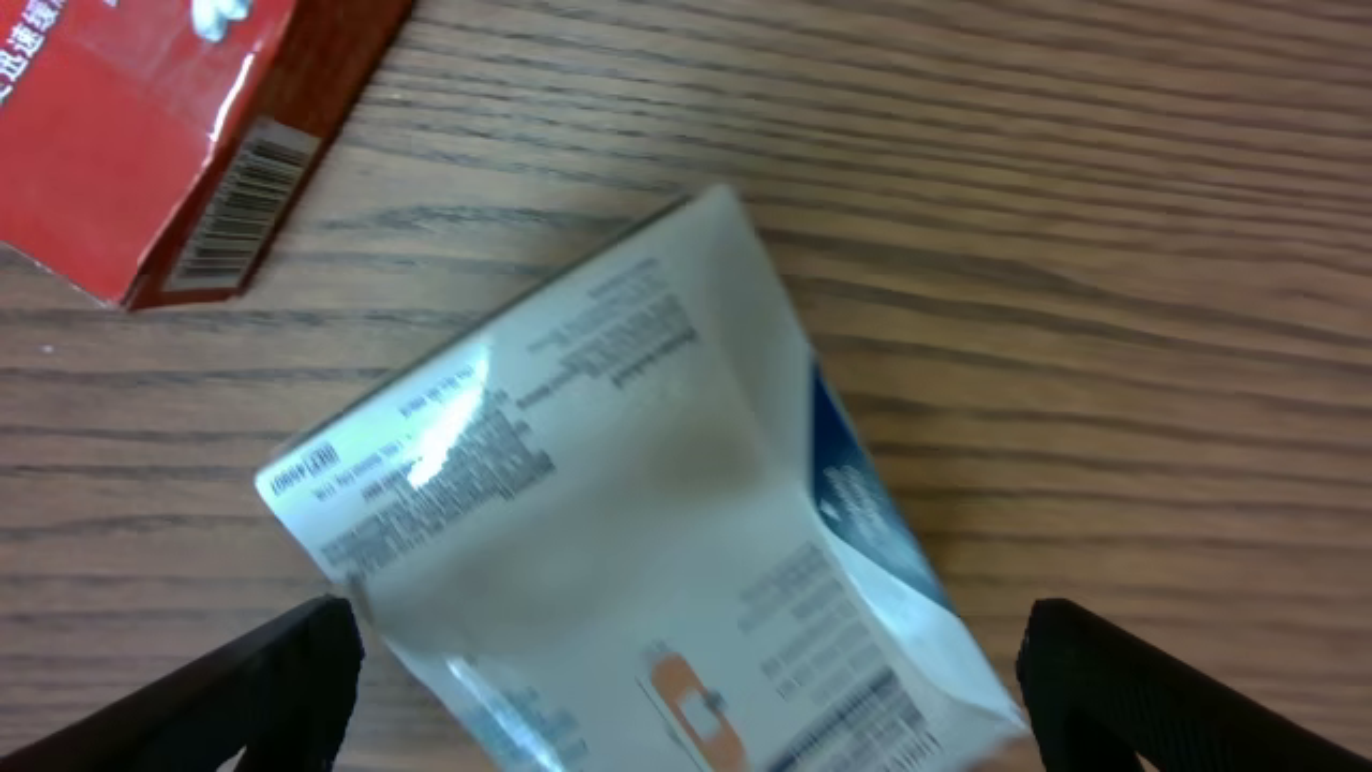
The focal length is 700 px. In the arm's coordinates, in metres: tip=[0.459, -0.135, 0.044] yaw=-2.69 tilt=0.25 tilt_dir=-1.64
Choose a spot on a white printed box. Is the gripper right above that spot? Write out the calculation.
White printed box: at (622, 494)
Where the gripper would land: (668, 594)
Error right in the picture ~ -0.007 m
Error up in the picture ~ 0.017 m
Picture right, in the arm's axes = (cos(yaw), sin(yaw)) = (cos(-2.69), sin(-2.69)) = (-0.900, -0.436)
Picture up, in the arm's axes = (-sin(yaw), cos(yaw)) = (0.436, -0.900)
Move = error right * picture right + error up * picture up = -0.007 * (-0.900, -0.436) + 0.017 * (0.436, -0.900) = (0.014, -0.012) m
Target = tip + move = (0.459, -0.135) + (0.014, -0.012) = (0.473, -0.147) m
Distance to move = sqrt(0.014**2 + (-0.012)**2) = 0.018 m
Lined up (within 0.02 m)? 0.018 < 0.02, so yes
